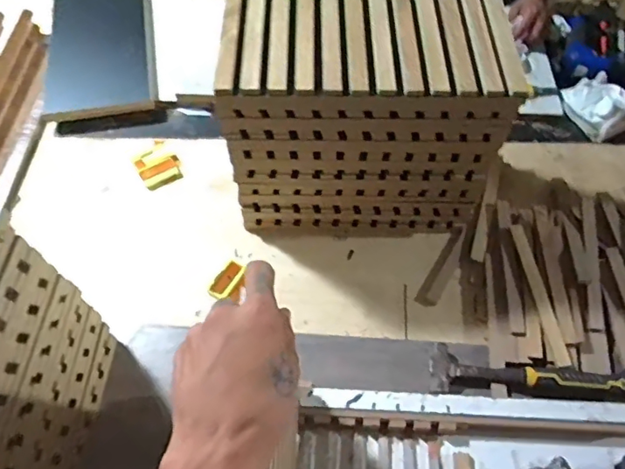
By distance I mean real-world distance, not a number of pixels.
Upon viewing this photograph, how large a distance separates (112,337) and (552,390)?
1.987 ft

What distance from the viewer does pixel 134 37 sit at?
1102mm

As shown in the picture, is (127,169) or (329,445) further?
(127,169)

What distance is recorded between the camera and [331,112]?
63.2cm

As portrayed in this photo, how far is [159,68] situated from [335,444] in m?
0.76

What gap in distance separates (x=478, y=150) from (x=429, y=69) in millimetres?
137

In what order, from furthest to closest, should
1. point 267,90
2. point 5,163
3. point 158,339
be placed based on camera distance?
point 5,163 → point 158,339 → point 267,90

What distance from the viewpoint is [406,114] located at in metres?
0.64

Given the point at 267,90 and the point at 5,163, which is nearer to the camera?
the point at 267,90

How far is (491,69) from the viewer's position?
625 millimetres

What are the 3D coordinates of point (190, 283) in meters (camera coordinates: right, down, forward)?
(-0.190, 0.077, 0.847)

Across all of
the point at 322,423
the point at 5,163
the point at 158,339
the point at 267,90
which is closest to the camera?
the point at 267,90

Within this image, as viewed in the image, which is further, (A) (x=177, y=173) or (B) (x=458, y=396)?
(A) (x=177, y=173)

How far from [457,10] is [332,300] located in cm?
43.9

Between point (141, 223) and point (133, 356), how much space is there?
0.23 m

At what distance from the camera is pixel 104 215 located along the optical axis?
2.923ft

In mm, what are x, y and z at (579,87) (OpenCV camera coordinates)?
(512, -282, 1000)

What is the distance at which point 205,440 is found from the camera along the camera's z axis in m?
0.30

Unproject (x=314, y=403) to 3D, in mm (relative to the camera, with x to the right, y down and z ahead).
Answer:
(3, 214, 678)

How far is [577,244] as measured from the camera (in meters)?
0.83

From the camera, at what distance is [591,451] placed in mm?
678

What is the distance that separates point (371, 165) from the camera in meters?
0.73

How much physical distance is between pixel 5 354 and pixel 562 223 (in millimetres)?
785
